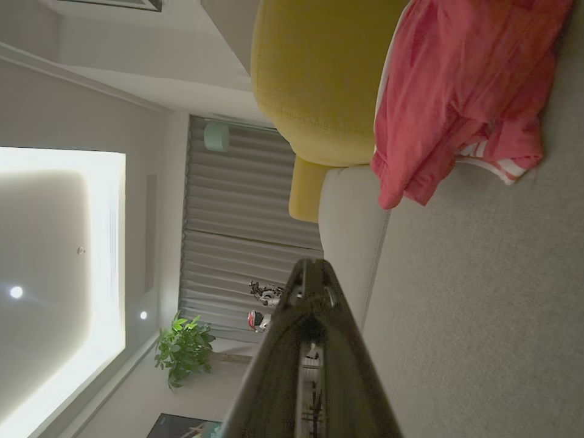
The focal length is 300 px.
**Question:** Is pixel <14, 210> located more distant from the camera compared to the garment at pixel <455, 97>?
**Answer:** Yes.

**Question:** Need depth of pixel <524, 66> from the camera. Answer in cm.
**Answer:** 17.0 centimetres.

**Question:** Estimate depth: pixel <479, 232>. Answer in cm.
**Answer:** 21.9 centimetres.

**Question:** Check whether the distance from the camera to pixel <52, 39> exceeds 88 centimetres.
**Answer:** Yes.

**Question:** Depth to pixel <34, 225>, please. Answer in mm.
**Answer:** 2202 millimetres.

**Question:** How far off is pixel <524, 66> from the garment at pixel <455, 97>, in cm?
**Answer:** 3.9 centimetres.

